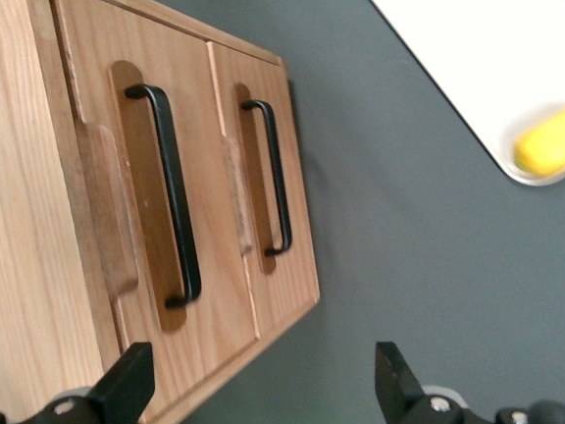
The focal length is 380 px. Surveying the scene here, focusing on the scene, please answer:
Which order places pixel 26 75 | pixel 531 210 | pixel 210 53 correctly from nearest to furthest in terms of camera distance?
pixel 26 75 < pixel 210 53 < pixel 531 210

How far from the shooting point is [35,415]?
9.7 cm

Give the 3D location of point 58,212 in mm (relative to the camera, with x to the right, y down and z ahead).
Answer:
(-144, 0, 242)

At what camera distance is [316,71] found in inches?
19.78

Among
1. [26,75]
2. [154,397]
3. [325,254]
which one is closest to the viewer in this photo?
[26,75]

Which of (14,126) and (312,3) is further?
(312,3)

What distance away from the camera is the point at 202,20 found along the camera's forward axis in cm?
57.6

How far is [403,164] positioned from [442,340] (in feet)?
0.75

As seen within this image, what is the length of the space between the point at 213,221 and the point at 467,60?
12.81 inches

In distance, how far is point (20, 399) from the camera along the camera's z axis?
306 mm

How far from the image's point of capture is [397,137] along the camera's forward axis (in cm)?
46.5

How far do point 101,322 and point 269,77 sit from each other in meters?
0.34

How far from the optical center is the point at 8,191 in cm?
26.7

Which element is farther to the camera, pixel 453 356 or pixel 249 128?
pixel 453 356

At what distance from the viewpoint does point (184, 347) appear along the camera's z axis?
305mm

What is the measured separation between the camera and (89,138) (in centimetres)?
25.3

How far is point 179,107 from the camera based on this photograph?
12.84 inches

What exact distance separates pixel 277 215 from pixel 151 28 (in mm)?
229

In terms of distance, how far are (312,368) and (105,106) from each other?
1.561 ft

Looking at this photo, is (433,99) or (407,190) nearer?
(433,99)

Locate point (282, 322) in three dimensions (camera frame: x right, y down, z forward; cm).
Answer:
(-0.1, 13.1, 44.6)

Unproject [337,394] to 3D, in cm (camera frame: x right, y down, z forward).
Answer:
(8.3, 27.5, 56.2)

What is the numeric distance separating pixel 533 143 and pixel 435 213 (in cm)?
12.8
